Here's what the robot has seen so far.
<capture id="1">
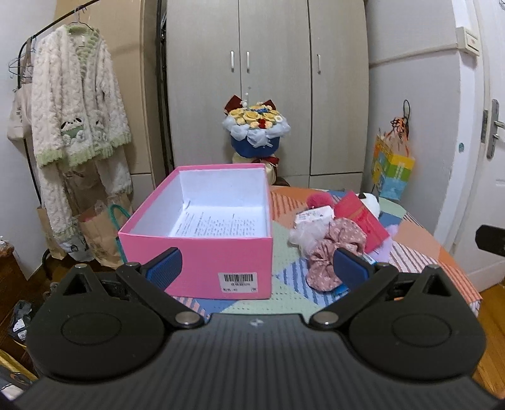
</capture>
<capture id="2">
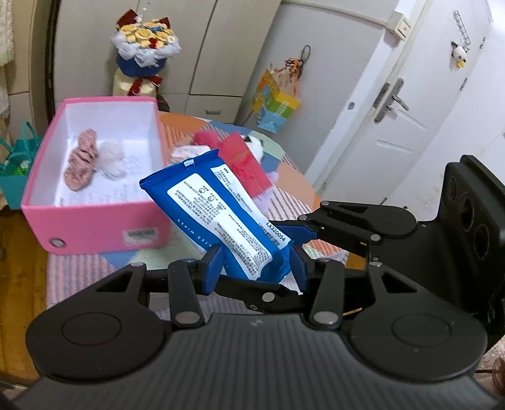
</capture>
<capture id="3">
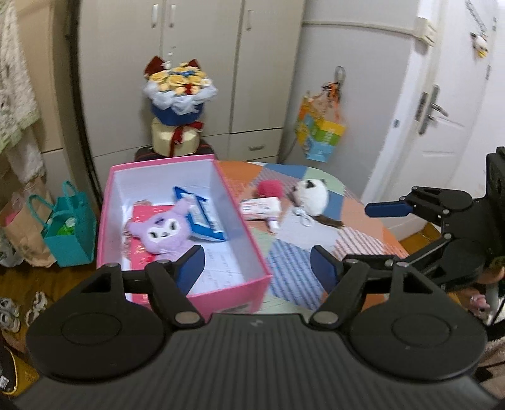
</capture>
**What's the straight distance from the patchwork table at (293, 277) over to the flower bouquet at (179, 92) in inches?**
Just about 25.9 inches.

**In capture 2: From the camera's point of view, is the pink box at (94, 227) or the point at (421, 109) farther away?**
Probably the point at (421, 109).

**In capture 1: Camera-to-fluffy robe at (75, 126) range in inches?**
Around 29.3 inches.

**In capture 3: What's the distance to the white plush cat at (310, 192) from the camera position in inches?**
Around 20.0 inches.

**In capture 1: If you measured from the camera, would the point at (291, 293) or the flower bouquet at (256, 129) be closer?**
The point at (291, 293), by the look of it.

